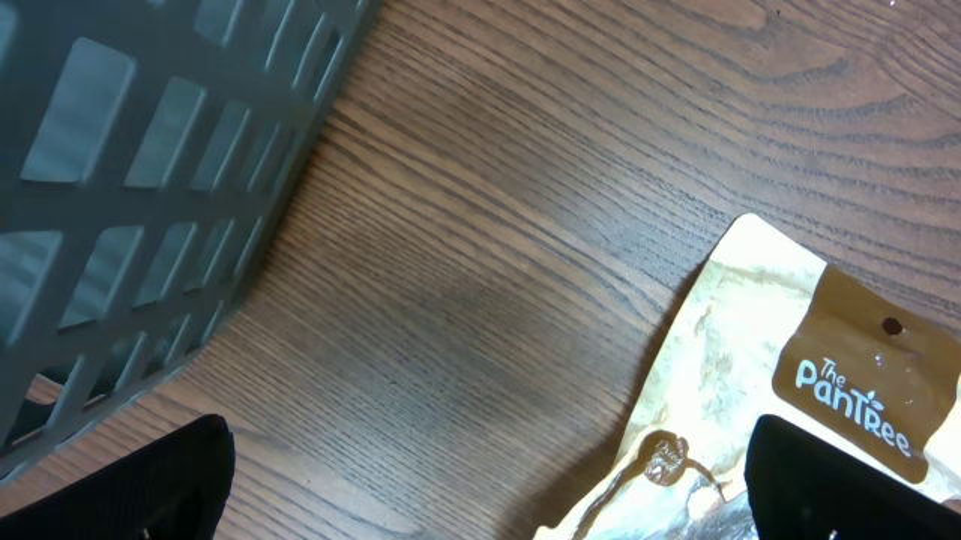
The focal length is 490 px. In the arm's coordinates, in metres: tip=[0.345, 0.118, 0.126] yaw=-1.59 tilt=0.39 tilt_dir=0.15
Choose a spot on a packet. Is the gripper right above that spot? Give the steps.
Packet: pixel (792, 347)
Where the gripper would land: (498, 324)
Error right in the image ≈ 0.122 m
Error up in the image ≈ -0.004 m
Image right, in the arm's axes = (cos(yaw), sin(yaw)) = (cos(-1.59), sin(-1.59)) = (-0.019, -1.000)
Image up, in the arm's axes = (-sin(yaw), cos(yaw)) = (1.000, -0.019)
Move = error right × image right + error up × image up = 0.122 × (-0.019, -1.000) + (-0.004) × (1.000, -0.019) = (-0.006, -0.122) m
New position = tip + move = (0.345, 0.118) + (-0.006, -0.122) = (0.339, -0.004) m
Length of the move = √((-0.006)² + (-0.122)²) = 0.122 m
Lined up (within 0.02 m)? 0.122 ≥ 0.02, so no
